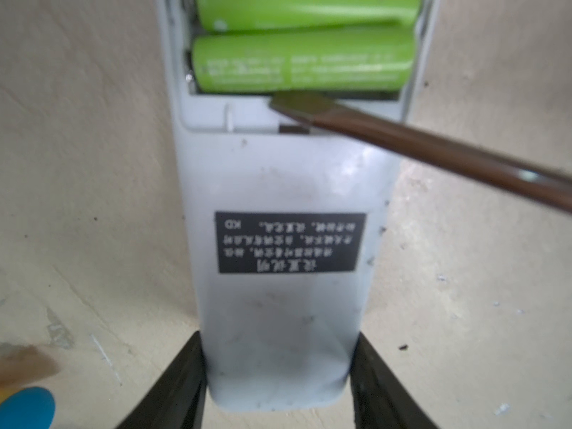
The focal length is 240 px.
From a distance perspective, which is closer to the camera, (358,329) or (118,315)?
(358,329)

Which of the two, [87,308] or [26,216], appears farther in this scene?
[87,308]

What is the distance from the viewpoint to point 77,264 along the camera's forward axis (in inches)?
3.68

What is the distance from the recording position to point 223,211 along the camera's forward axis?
58mm

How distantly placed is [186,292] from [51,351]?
0.295 feet

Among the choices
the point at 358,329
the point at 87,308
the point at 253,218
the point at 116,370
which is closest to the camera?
the point at 253,218

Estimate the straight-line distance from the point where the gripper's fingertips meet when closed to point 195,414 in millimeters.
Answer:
33

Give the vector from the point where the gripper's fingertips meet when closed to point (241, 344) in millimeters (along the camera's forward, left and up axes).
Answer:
(-19, 10, 10)

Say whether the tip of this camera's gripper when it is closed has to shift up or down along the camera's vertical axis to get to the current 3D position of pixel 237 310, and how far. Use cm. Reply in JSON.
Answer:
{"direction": "up", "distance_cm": 2.2}

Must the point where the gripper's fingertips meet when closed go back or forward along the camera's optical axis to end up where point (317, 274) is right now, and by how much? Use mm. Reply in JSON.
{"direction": "back", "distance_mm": 27}

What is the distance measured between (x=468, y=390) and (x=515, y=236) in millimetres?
83

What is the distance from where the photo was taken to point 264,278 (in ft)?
0.22

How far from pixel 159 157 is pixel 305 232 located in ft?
0.16

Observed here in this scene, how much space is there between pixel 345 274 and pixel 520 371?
110 millimetres

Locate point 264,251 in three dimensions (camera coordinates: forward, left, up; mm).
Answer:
(64, 6, -9)

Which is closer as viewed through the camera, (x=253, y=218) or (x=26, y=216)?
(x=253, y=218)

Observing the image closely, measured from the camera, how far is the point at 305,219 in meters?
0.06

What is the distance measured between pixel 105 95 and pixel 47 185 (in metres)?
0.04

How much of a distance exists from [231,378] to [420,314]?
0.249ft

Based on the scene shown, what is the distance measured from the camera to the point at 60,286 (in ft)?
0.33

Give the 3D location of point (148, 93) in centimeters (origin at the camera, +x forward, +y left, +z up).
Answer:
(6.4, 3.8, 3.1)

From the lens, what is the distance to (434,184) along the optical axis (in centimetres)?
7.5

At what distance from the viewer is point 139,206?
0.265ft

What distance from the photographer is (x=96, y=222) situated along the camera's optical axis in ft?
0.28

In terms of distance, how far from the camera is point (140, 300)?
0.10m

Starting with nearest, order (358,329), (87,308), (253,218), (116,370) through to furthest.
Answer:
(253,218) → (358,329) → (87,308) → (116,370)

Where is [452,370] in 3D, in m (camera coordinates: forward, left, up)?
(0.115, -0.076, -0.067)
